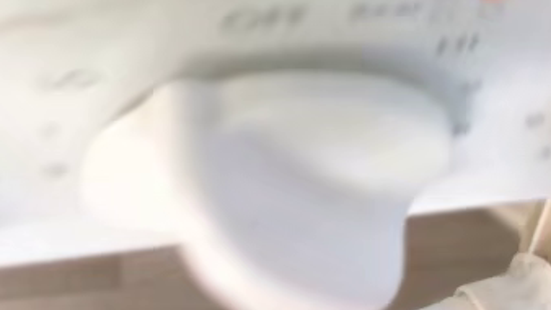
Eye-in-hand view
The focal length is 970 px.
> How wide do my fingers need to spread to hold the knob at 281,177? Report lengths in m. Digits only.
0.029
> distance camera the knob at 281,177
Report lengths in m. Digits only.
0.118
